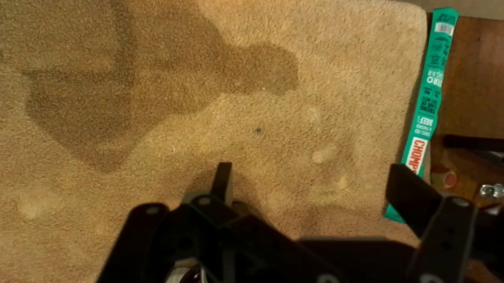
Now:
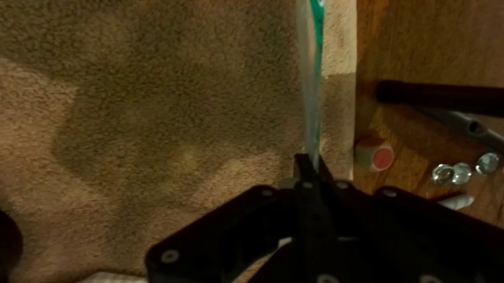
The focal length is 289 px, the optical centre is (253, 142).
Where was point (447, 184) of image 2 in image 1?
[490, 197]
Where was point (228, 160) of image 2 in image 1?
[363, 181]
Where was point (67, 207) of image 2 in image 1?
[284, 207]
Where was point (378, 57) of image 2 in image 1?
[442, 122]
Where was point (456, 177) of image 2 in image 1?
[495, 193]
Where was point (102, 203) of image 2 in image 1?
[300, 205]
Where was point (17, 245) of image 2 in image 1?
hidden
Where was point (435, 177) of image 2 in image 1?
[483, 192]
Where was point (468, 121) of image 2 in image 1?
[500, 156]
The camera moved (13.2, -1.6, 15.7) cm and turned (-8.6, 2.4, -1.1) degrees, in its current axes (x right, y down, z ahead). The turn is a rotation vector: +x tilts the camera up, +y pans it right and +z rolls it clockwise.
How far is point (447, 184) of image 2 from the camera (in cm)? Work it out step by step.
In image 1: (490, 197)
Lens distortion: small
Corrected for the turn = (490, 197) rotated by (8.6, -2.4, 1.1) degrees = (466, 156)
Disparity in y = 156 − 184 = -28 px
Pixels from centre = 156 − 142 = 14 px
Depth = (focal length × move down − pixels from centre × move ahead) / disparity = (289 × (-1.6) − 14 × 15.7) / (-28) = (-462.4 − 219.8) / (-28) = -682.2 / (-28) = 24.4 cm
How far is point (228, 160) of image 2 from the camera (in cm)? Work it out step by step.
In image 1: (363, 181)
Lens distortion: small
Corrected for the turn = (363, 181) rotated by (8.6, -2.4, 1.1) degrees = (348, 139)
Disparity in x = 348 − 228 = 120 px
Pixels from centre = 348 − 253 = 95 px
Depth = (focal length × move right − pixels from centre × move ahead) / disparity = (289 × 13.2 − 95 × 15.7) / 120 = (3814.8 − 1491.5) / 120 = 2323.3 / 120 = 19.4 cm
